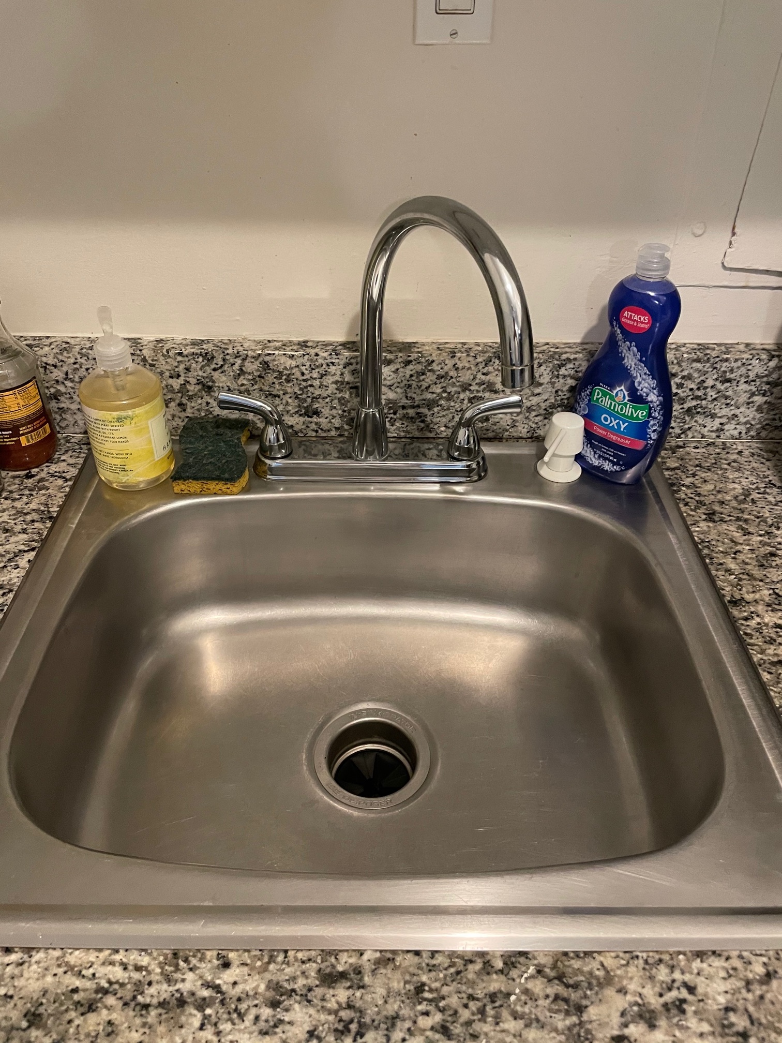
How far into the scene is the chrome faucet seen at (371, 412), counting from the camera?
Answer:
The depth is 102.5 centimeters.
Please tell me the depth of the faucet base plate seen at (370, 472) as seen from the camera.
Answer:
It's 105.6 centimeters away.
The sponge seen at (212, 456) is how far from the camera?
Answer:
It's about 104.0 centimeters away.
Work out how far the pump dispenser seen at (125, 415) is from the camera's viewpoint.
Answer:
About 98.2 centimeters from the camera.
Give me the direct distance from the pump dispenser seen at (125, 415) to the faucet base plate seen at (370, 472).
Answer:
They're about 26.4 centimeters apart.
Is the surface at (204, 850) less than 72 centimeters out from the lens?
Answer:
Nope
